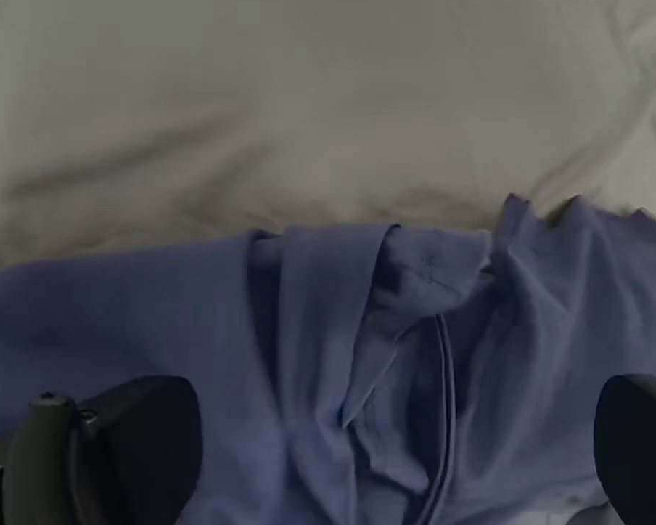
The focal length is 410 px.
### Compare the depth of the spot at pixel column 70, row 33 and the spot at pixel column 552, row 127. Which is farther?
spot at pixel column 552, row 127

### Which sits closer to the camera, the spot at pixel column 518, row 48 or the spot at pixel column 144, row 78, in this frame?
spot at pixel column 144, row 78

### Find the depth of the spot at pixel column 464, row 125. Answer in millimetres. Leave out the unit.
222

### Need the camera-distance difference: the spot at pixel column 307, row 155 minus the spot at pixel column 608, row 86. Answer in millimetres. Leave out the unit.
-98

